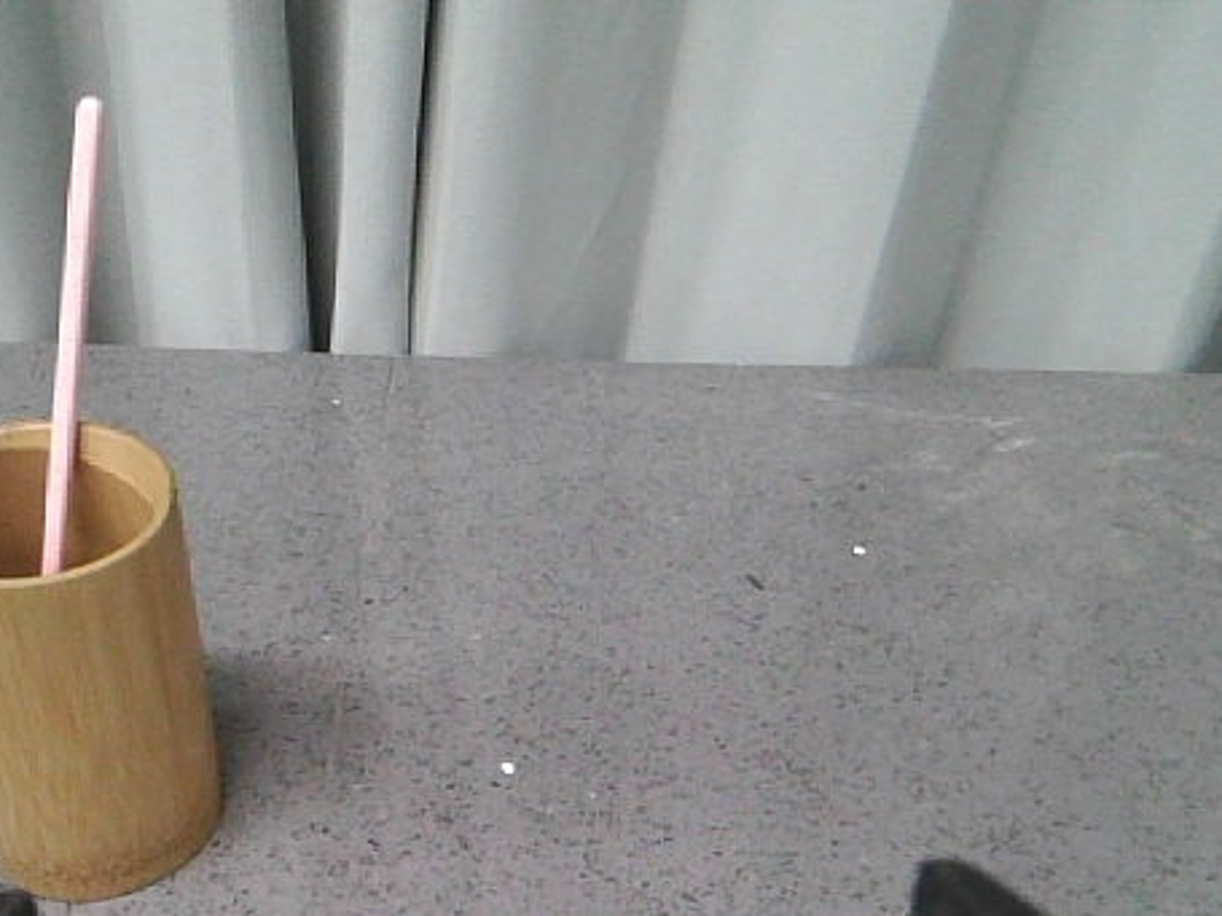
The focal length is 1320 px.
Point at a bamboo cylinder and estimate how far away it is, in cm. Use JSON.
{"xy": [65, 678], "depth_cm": 35.5}
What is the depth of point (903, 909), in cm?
42.5
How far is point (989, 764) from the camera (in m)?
0.476
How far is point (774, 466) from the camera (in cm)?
62.5
